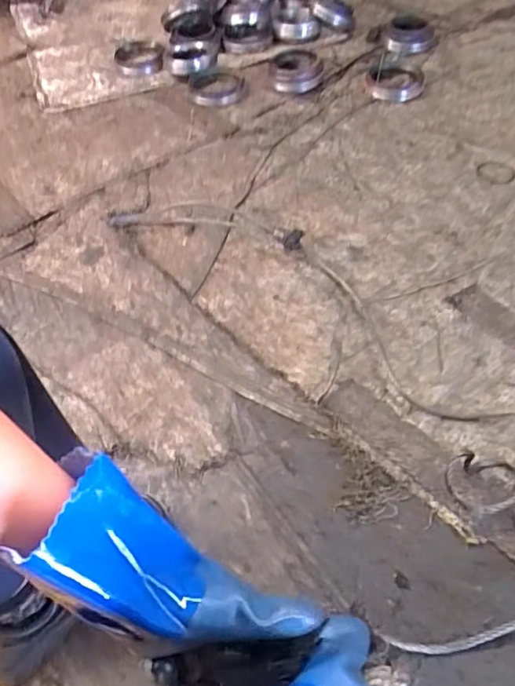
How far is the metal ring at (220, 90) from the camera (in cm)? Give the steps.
Edge pixels: (188, 87), (246, 87)
True size ≈ 16.3 cm
Size in pixels = 246 - 188 = 58 px
Focal length ≈ 540 px
Depth = focal length * true size / size in pixels = 540 * 16.3 / 58 = 151.8 cm
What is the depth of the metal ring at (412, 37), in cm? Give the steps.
Edge pixels: (384, 36), (435, 36)
True size ≈ 14.7 cm
Size in pixels = 435 - 384 = 51 px
Depth = focal length * true size / size in pixels = 540 * 14.7 / 51 = 155.6 cm
